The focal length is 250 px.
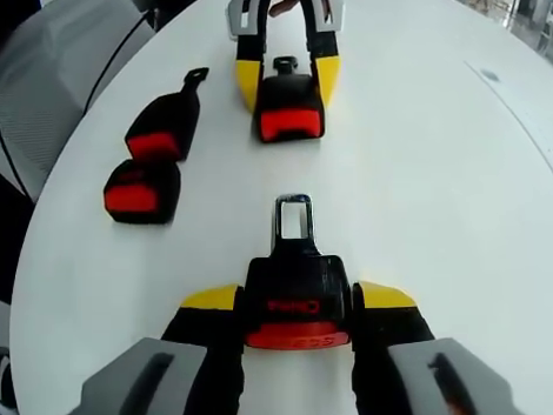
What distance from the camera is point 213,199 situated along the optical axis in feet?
0.607

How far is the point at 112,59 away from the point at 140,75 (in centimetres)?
11.9

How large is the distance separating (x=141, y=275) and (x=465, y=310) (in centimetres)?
22.5

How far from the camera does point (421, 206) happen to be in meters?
0.169

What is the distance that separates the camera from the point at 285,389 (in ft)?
0.374

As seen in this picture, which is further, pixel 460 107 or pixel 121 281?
pixel 460 107

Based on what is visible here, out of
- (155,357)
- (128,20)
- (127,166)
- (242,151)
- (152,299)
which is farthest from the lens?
(128,20)

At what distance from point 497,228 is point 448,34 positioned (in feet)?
1.533

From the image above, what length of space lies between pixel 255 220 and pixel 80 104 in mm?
409

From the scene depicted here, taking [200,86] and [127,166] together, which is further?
[200,86]

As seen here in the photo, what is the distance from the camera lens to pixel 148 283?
0.151 meters

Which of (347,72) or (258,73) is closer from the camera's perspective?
(258,73)

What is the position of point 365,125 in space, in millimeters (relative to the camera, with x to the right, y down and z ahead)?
(86, -78, 219)

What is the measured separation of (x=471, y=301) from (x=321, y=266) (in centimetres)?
12.1

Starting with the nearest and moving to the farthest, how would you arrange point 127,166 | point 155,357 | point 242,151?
1. point 155,357
2. point 127,166
3. point 242,151

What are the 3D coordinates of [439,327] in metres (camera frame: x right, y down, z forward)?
(0.102, 0.081, 0.121)

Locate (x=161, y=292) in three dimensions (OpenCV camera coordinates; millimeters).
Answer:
(-77, 59, 148)

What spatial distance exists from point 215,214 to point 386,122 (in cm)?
18.2

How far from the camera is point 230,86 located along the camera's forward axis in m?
0.270

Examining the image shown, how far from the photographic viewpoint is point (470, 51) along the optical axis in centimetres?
30.3

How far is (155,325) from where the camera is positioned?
13.6 centimetres

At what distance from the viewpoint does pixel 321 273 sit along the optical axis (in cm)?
11.0

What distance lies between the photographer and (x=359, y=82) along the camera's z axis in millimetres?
261
